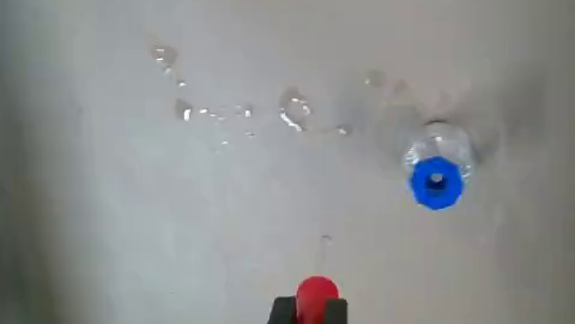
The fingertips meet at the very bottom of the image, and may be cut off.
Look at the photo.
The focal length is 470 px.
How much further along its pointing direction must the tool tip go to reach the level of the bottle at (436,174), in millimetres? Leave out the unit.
180
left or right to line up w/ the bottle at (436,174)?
right
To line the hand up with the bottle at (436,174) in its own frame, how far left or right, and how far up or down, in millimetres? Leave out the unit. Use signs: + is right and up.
(78, 22)
